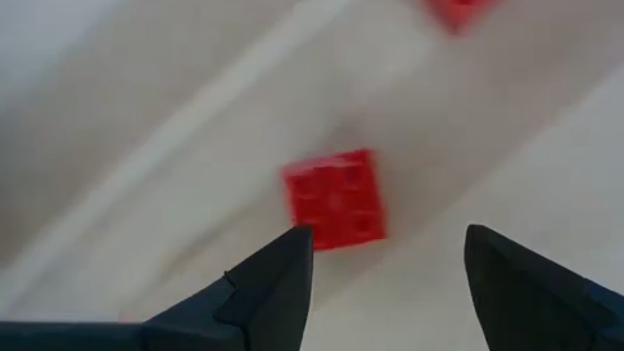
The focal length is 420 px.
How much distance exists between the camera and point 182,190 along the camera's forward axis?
0.168 m

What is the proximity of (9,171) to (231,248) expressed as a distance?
0.095 metres

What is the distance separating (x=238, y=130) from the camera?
16.3cm

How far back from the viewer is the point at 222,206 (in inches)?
6.56

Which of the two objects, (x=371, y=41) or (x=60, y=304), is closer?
(x=371, y=41)

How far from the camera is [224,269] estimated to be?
0.553 feet

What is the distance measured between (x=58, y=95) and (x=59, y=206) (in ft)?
0.144

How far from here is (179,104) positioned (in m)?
0.165

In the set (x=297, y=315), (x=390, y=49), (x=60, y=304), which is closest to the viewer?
(x=297, y=315)

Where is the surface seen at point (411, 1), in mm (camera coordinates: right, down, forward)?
(37, -64, 151)

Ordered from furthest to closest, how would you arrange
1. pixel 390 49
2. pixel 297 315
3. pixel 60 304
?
1. pixel 60 304
2. pixel 390 49
3. pixel 297 315

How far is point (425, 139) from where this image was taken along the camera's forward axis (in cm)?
15.5

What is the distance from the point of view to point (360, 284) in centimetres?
16.2

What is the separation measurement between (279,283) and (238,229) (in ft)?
0.306

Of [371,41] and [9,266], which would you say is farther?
[9,266]

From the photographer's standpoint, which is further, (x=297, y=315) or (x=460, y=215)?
(x=460, y=215)

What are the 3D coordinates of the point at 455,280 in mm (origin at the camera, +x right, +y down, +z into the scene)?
(56, 41, 157)

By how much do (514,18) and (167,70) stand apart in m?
0.132

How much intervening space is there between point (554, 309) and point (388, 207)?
0.316 feet

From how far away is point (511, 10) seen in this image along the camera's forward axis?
14.7cm

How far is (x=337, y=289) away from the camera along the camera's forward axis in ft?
0.537

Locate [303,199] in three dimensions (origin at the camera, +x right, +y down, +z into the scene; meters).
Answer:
(-0.003, 0.008, 0.142)
